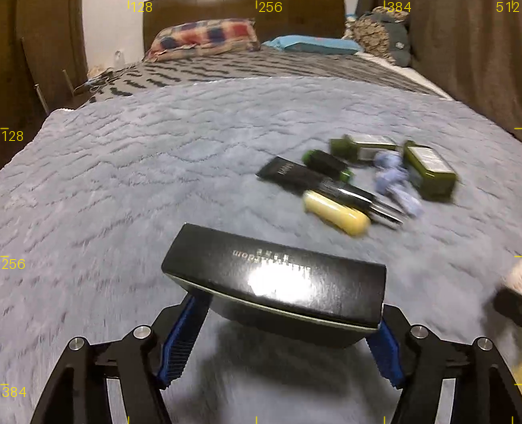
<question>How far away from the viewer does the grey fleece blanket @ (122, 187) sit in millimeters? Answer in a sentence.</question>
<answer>I'd say 241 mm.</answer>
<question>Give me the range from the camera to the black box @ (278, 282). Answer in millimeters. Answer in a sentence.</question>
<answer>I'd estimate 70 mm.</answer>
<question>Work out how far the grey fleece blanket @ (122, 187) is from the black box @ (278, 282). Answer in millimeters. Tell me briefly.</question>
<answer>Straight line: 238 mm.</answer>
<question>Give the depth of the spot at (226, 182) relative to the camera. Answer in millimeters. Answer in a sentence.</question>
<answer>I'd estimate 246 mm.</answer>
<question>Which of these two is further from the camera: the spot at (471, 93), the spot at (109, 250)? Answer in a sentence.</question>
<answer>The spot at (471, 93) is further.</answer>
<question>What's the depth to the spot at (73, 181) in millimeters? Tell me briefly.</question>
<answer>257 mm, roughly.</answer>
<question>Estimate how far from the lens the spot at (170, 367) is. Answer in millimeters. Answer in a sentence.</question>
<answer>The depth is 64 mm.</answer>
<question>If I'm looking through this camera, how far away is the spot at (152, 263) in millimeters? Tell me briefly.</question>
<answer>Depth: 170 mm.</answer>
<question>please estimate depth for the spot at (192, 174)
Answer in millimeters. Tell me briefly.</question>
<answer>256 mm from the camera.</answer>
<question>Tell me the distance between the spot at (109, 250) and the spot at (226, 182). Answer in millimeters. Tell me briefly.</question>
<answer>Close to 131 mm.</answer>
